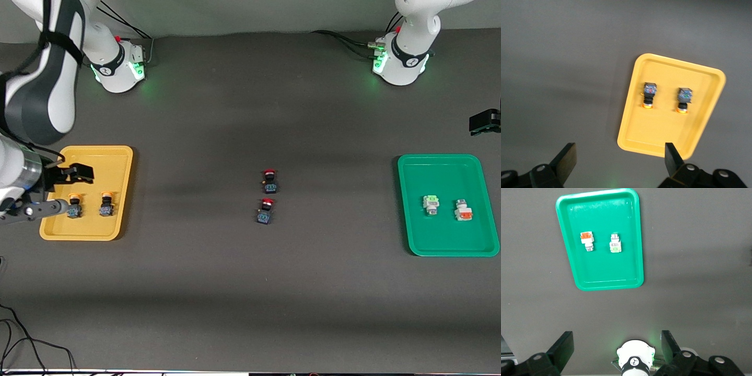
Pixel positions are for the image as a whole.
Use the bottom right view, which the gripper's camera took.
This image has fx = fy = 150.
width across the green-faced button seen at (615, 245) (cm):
3.7
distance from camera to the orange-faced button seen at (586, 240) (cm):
51.6
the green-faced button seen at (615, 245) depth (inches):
20.4
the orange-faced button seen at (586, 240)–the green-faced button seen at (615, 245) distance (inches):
3.9
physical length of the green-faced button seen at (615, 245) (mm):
64
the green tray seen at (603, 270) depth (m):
0.588
